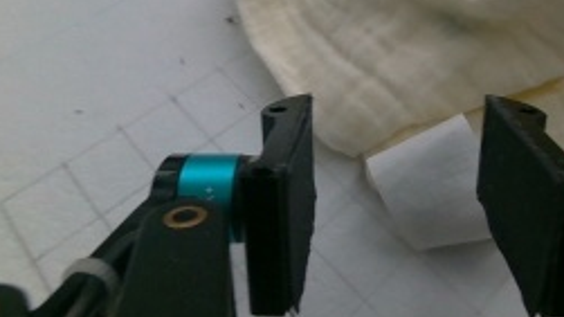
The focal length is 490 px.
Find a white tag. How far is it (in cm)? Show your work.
Position in the image: (430, 189)
Edges: (413, 138), (462, 245)
Size in the image = √((462 − 413)² + (245 − 138)²) = 118 px
Physical size ≈ 3.3 cm
Depth = focal length × physical size / size in the image = 490 × 3.3 / 118 = 13.7 cm
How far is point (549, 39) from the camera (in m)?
0.125
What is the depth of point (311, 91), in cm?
16.1
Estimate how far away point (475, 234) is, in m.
0.131
